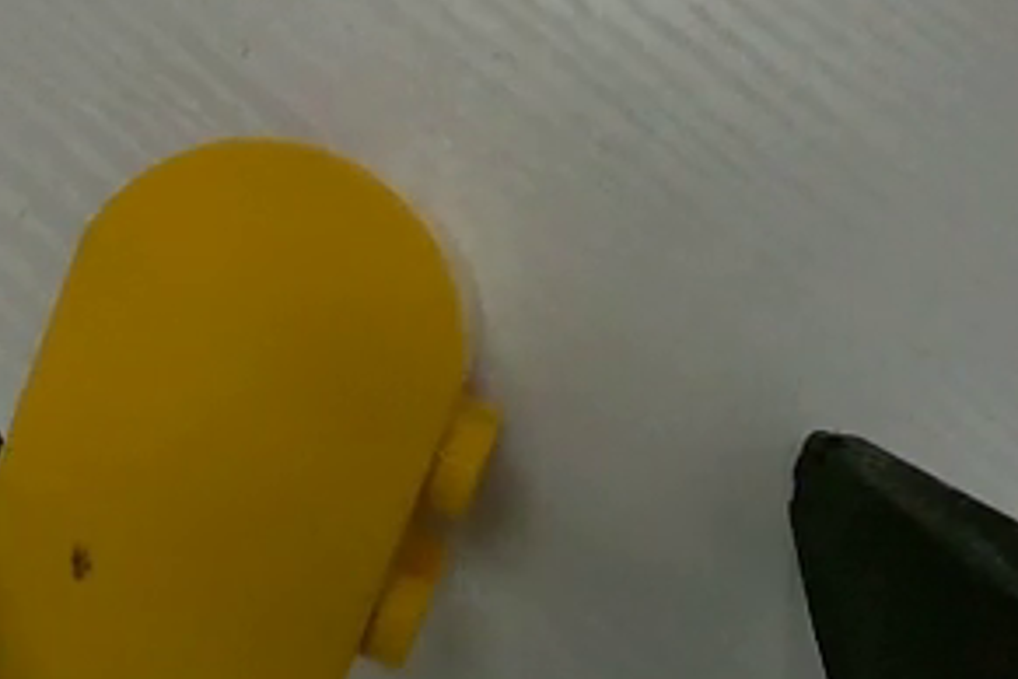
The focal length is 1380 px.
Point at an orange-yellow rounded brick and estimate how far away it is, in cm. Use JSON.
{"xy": [218, 460], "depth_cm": 12.6}
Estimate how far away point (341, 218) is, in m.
0.12
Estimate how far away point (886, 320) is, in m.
0.15
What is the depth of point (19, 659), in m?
0.13
